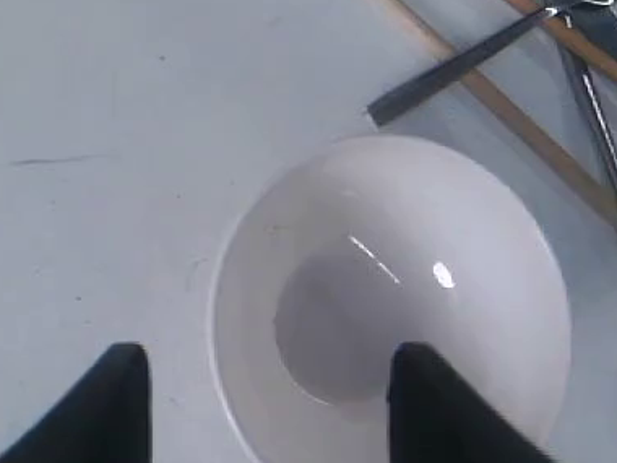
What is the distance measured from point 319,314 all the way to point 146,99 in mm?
97

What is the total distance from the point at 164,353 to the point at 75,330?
0.030m

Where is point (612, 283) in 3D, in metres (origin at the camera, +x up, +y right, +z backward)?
(-0.019, 0.116, -0.316)

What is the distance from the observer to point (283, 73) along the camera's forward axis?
0.297 m

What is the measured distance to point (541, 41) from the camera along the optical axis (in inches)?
13.02

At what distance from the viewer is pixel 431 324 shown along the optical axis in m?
0.282

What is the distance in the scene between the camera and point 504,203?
10.17 inches

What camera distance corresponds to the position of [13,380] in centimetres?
24.8

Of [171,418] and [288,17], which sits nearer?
[171,418]

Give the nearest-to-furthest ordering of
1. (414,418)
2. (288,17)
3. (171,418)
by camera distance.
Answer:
(414,418), (171,418), (288,17)

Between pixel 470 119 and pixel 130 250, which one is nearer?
pixel 130 250

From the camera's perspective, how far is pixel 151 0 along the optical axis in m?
0.286

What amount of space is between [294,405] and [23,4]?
165mm

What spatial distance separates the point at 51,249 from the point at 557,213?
19.0 centimetres

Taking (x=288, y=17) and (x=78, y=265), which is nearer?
(x=78, y=265)

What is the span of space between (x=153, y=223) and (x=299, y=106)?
0.071 m

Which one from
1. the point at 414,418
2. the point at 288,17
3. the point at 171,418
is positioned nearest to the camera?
the point at 414,418

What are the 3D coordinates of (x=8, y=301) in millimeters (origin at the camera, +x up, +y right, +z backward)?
(-22, -95, -251)

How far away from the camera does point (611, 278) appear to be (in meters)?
0.316

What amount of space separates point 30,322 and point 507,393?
0.156 m

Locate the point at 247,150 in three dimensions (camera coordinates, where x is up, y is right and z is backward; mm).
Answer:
(29, -22, -287)

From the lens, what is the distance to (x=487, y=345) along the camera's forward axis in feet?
0.900

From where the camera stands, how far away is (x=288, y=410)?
0.860ft
